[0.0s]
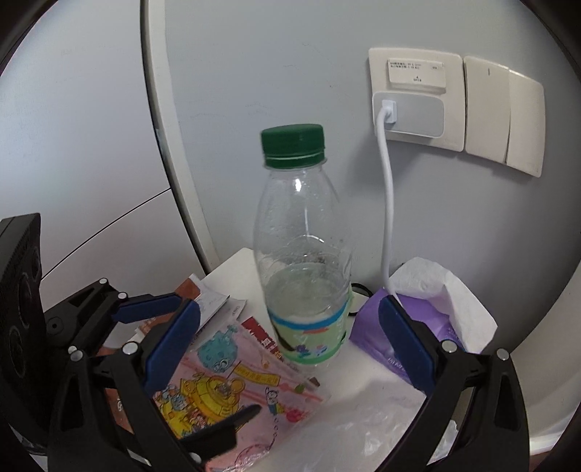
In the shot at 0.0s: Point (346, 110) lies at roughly 0.171 meters from the camera.
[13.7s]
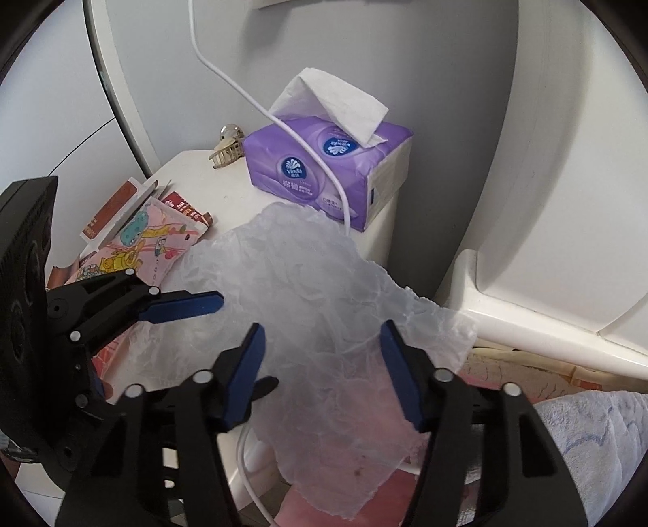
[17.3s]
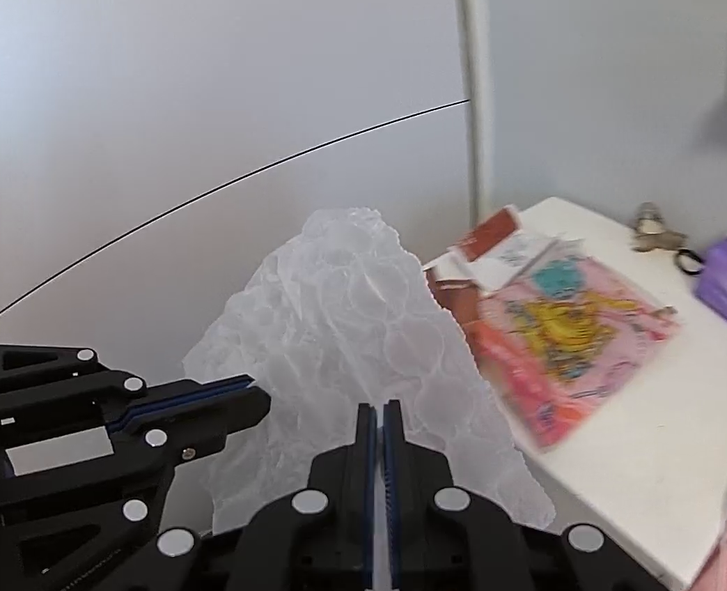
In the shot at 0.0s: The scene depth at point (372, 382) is 0.175 meters.
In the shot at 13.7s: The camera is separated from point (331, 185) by 0.163 meters.
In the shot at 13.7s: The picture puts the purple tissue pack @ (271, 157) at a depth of 0.179 meters.
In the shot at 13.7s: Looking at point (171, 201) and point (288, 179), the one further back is point (171, 201).
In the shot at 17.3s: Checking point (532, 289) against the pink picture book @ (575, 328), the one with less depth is the pink picture book @ (575, 328).
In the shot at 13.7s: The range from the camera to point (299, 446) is 0.105 meters.
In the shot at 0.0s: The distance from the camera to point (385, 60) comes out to 0.122 meters.
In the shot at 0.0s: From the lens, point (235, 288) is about 0.294 meters away.
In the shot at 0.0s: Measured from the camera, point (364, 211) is 0.220 meters away.
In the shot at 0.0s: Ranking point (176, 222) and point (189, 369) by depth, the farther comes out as point (176, 222).
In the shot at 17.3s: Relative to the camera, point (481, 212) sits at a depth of 0.591 meters.
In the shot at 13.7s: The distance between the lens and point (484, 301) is 0.109 meters.
